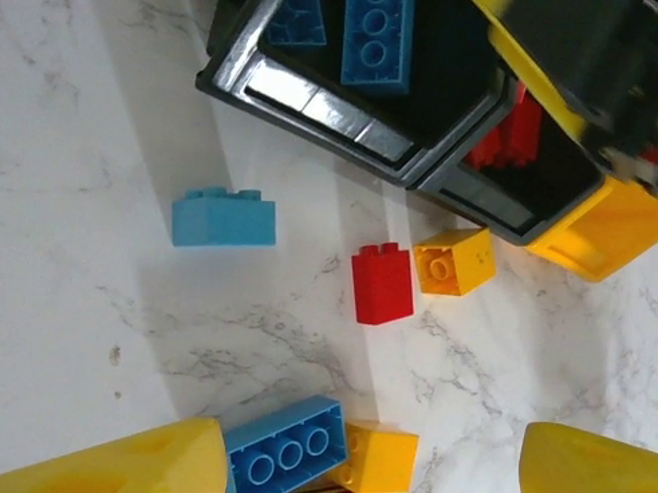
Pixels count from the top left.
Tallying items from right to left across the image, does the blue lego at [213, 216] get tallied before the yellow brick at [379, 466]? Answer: no
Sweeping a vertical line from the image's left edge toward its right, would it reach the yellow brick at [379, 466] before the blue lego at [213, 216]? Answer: no
